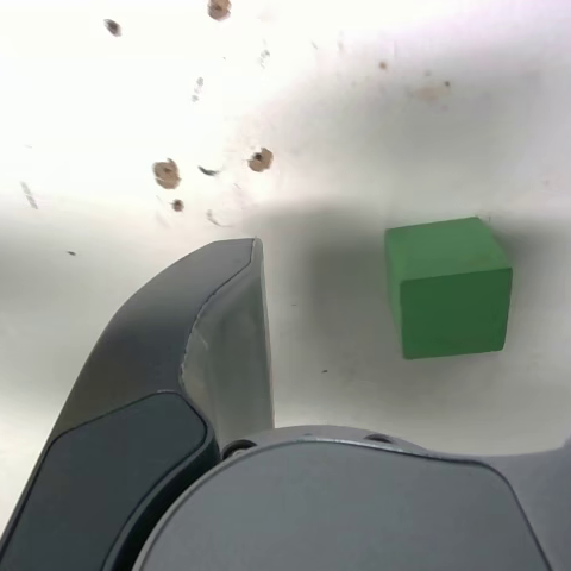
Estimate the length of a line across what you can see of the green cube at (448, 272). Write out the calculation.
Real span ≈ 5.4 cm
Opposite edges: (443, 222), (457, 354)
Apparent span = √((457 - 443)² + (354 - 222)²) = 133 px
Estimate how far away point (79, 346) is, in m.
0.254
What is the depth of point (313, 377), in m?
0.255
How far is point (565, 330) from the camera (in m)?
0.224
